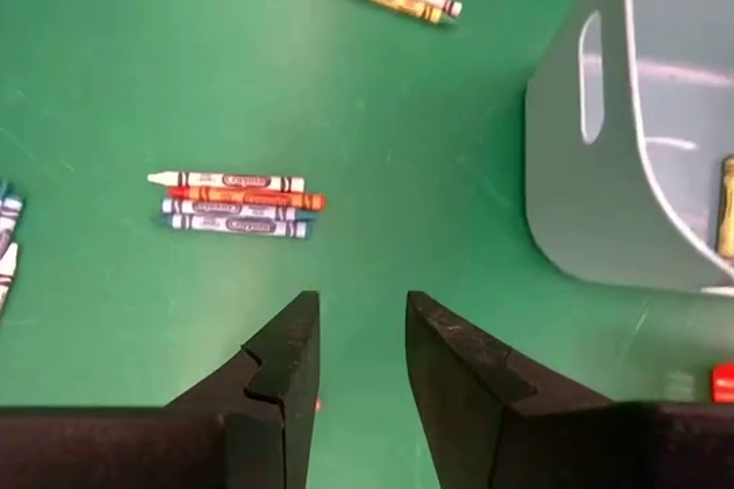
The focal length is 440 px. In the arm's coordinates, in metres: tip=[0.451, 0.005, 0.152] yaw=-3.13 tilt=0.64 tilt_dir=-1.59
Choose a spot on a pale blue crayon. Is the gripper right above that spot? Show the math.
Pale blue crayon: at (12, 204)
Going straight down, the gripper lands at: (341, 345)
Error right in the picture: about -0.191 m
Error up in the picture: about 0.077 m
Picture right, in the arm's axes = (cos(yaw), sin(yaw)) = (cos(-3.13), sin(-3.13)) = (-1.000, -0.012)
Picture up, in the arm's axes = (-sin(yaw), cos(yaw)) = (0.012, -1.000)
Move = error right * picture right + error up * picture up = -0.191 * (-1.000, -0.012) + 0.077 * (0.012, -1.000) = (0.192, -0.075) m
Goal = tip + move = (0.451, 0.005) + (0.192, -0.075) = (0.643, -0.070) m
Length of the move = sqrt(0.192^2 + (-0.075)^2) = 0.206 m
Lined up (within 0.02 m)? 0.206 >= 0.02, so no
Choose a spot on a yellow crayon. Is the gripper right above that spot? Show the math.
Yellow crayon: at (731, 171)
Going straight down, the gripper lands at: (341, 345)
Error right in the picture: about 0.249 m
Error up in the picture: about 0.108 m
Picture right, in the arm's axes = (cos(yaw), sin(yaw)) = (cos(-3.13), sin(-3.13)) = (-1.000, -0.012)
Picture up, in the arm's axes = (-sin(yaw), cos(yaw)) = (0.012, -1.000)
Move = error right * picture right + error up * picture up = 0.249 * (-1.000, -0.012) + 0.108 * (0.012, -1.000) = (-0.248, -0.111) m
Goal = tip + move = (0.451, 0.005) + (-0.248, -0.111) = (0.203, -0.106) m
Length of the move = sqrt((-0.248)^2 + (-0.111)^2) = 0.272 m
Lined up (within 0.02 m)? 0.272 >= 0.02, so no
